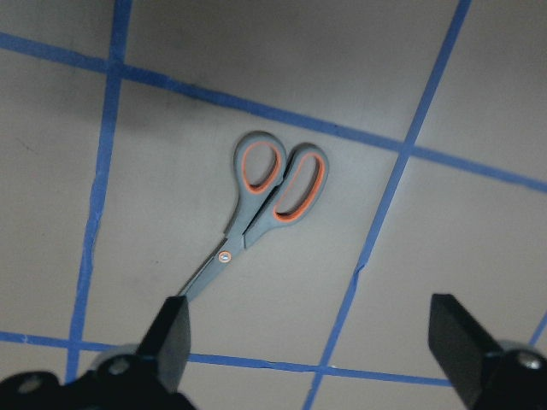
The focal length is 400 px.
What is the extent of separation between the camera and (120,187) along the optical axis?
0.30 m

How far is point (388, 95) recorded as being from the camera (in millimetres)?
315

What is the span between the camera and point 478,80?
1.064 ft

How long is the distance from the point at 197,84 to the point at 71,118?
0.09 meters

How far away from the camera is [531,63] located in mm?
329

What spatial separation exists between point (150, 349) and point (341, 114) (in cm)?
25.0

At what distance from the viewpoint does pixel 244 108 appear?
298 mm

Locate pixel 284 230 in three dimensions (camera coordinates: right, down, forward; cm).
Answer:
(0.6, 2.2, 33.4)

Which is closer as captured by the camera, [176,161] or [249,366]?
[176,161]

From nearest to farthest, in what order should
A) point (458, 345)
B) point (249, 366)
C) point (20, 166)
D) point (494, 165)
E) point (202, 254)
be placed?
point (458, 345) < point (20, 166) < point (202, 254) < point (494, 165) < point (249, 366)

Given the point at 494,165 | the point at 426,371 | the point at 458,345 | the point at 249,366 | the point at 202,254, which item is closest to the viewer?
the point at 458,345

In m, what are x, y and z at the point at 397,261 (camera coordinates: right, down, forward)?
(0.111, 0.053, 0.364)

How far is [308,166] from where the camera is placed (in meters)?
0.32

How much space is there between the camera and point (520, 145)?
1.152 ft

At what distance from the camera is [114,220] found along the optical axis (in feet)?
1.00

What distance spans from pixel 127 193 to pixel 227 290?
0.12 metres

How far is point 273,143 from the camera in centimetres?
30.7

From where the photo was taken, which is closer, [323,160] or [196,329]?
[323,160]

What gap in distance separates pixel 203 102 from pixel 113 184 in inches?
3.61

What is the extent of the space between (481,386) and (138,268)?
27.2 cm

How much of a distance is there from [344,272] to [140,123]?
21.1 centimetres

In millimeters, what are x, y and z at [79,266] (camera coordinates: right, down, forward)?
(-156, 49, 311)

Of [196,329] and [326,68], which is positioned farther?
[196,329]
